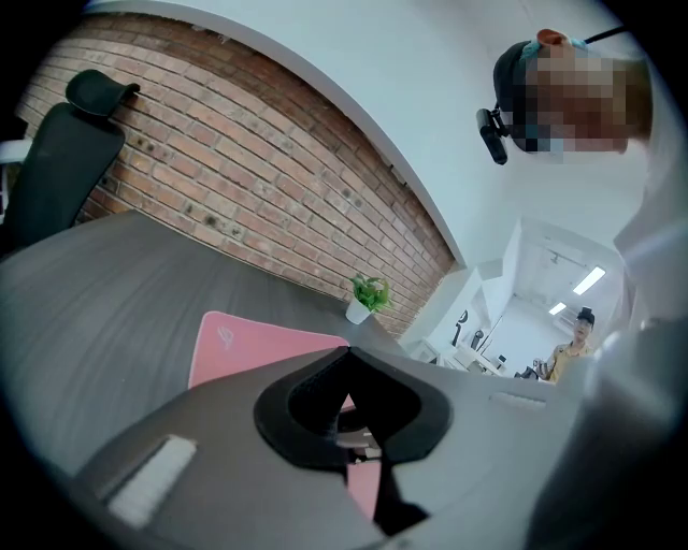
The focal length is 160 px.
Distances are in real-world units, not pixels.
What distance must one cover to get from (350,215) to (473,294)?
1.46m

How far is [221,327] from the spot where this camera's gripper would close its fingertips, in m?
0.30

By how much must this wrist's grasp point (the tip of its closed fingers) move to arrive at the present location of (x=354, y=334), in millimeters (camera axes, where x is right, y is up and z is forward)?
(22, -189, 475)

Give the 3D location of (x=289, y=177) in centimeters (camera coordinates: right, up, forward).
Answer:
(-20.2, 33.4, 51.7)

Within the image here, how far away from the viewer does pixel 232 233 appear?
50.4 centimetres

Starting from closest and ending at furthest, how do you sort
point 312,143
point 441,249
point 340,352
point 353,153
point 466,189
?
point 340,352 < point 312,143 < point 353,153 < point 466,189 < point 441,249

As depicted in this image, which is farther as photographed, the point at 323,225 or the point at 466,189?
the point at 466,189

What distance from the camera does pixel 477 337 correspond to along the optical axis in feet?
9.11

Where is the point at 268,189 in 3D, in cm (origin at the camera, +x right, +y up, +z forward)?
(-27.3, 28.5, 50.2)

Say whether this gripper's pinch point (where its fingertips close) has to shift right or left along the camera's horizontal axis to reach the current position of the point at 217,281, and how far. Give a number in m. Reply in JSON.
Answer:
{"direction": "left", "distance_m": 0.351}

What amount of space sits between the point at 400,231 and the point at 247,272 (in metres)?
0.76

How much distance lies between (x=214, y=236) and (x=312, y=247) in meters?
0.38

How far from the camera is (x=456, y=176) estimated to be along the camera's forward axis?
68.7cm

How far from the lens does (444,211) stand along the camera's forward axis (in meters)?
0.75

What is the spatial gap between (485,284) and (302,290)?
1.94 m

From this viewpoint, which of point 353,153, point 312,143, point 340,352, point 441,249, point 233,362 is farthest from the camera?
point 441,249

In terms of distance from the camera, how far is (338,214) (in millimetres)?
657

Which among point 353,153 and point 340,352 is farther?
point 353,153

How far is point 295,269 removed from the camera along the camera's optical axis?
669 millimetres

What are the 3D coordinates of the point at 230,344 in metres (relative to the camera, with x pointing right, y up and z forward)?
(-0.211, -0.135, 0.244)

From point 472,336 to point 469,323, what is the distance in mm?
773

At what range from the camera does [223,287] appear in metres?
0.36

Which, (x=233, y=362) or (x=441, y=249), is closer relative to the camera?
(x=233, y=362)

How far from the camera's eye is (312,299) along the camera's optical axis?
0.65 meters

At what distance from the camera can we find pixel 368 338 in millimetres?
618

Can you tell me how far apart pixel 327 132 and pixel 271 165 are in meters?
0.24

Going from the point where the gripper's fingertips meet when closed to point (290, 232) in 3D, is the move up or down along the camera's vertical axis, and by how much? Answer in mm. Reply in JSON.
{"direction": "up", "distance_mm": 202}
